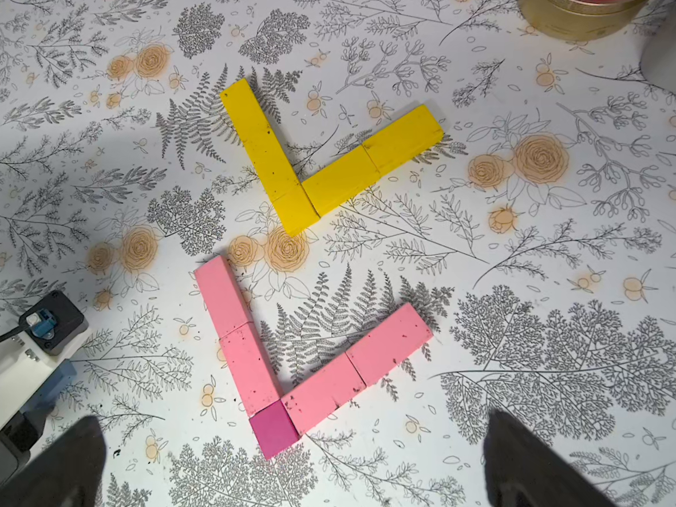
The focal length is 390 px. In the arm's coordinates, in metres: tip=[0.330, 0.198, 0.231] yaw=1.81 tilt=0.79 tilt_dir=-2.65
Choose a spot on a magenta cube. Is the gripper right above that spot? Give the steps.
Magenta cube: at (274, 428)
Spot straight below the gripper: (360, 373)
Gap right in the image ≈ -0.067 m
Gap up in the image ≈ -0.038 m
Image right, in the arm's axes = (cos(yaw), sin(yaw)) = (cos(1.81), sin(1.81)) = (-0.237, 0.972)
Image up, in the arm's axes = (-sin(yaw), cos(yaw)) = (-0.972, -0.237)
Move = gap right × image right + gap up × image up = -0.067 × (-0.237, 0.972) + (-0.038) × (-0.972, -0.237) = (0.053, -0.056) m
Target = tip + move = (0.330, 0.198) + (0.053, -0.056) = (0.383, 0.142) m
Distance to move = √(0.053² + (-0.056)²) = 0.077 m
Lined up (within 0.02 m)? 0.077 ≥ 0.02, so no
